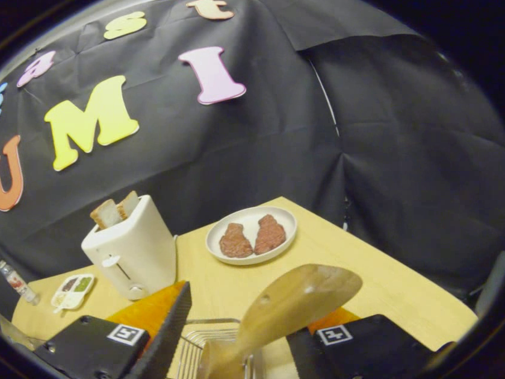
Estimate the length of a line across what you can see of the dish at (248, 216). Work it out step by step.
Physical span ≈ 20.0 cm
Edge pixels: (206, 245), (297, 227)
Span in the image = √((297 - 206)² + (245 - 227)²) = 93 px
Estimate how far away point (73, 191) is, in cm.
51.0
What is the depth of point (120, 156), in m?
0.538
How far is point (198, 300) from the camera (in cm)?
28.4
